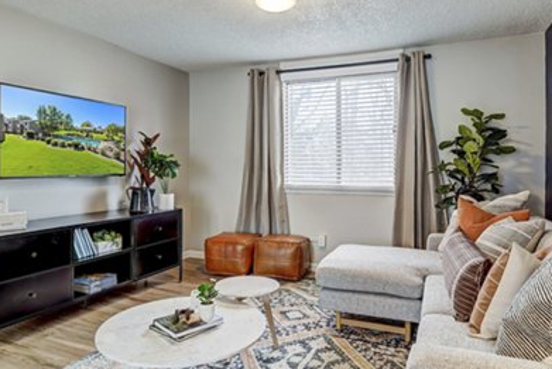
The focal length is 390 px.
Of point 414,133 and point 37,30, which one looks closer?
point 37,30

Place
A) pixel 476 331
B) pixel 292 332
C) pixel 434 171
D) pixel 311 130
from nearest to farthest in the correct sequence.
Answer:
1. pixel 476 331
2. pixel 292 332
3. pixel 434 171
4. pixel 311 130

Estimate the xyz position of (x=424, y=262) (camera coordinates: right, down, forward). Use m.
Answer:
(1.11, 0.58, 2.94)

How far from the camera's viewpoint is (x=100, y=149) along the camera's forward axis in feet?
12.1

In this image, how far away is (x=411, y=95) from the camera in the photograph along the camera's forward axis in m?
3.94

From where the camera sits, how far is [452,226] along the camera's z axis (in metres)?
2.91

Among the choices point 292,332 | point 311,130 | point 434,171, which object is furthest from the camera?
point 311,130

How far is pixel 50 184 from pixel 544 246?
364cm

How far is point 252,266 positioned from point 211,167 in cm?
143

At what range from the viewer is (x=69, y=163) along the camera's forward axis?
338 cm

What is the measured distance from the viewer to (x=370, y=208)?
4262 millimetres

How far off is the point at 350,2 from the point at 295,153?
2031 millimetres

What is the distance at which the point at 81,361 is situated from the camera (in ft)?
7.92

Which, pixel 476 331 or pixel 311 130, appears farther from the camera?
pixel 311 130

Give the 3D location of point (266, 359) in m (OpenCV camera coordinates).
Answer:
(-0.06, 1.08, 2.44)

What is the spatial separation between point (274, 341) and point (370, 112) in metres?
2.67

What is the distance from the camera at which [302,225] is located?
458cm

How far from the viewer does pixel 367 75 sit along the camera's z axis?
423 centimetres

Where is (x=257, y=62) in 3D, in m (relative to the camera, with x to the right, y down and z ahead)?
(-0.22, -1.45, 4.63)

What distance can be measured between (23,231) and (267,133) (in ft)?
8.77

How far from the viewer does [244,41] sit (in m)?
3.82

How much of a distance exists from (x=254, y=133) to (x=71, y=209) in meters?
2.11

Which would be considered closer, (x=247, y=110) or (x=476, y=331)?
(x=476, y=331)
